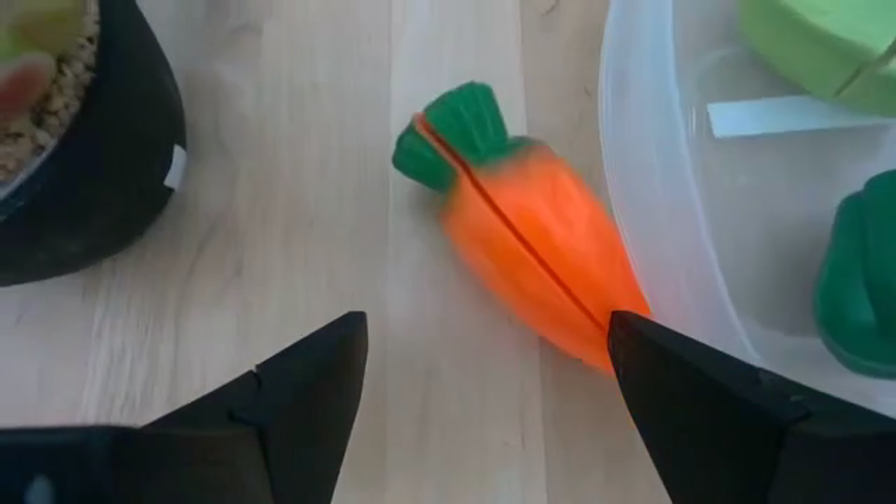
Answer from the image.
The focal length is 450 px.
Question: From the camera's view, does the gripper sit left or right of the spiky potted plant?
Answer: Right

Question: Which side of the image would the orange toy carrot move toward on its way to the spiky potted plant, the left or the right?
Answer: Left

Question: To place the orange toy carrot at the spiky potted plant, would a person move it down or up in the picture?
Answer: Up

